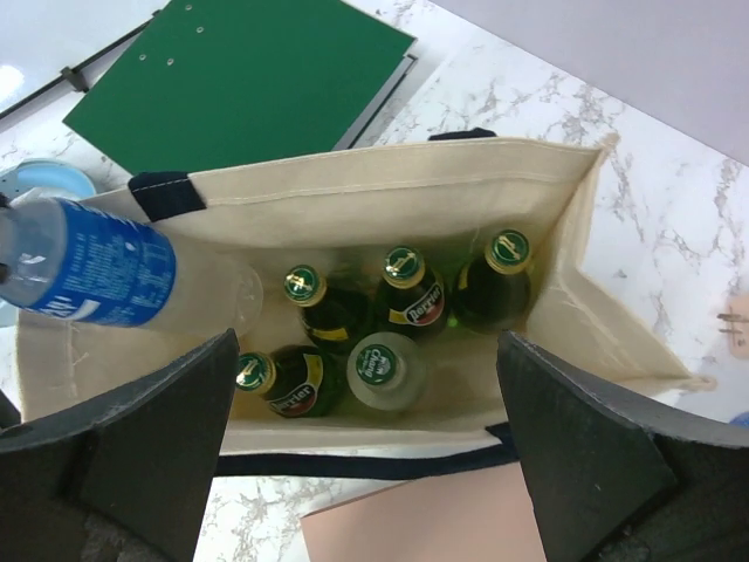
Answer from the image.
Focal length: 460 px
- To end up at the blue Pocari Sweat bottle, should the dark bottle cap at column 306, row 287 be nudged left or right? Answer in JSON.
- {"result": "left"}
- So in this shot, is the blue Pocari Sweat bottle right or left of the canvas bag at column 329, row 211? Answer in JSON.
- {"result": "left"}
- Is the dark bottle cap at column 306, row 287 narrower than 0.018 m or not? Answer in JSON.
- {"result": false}
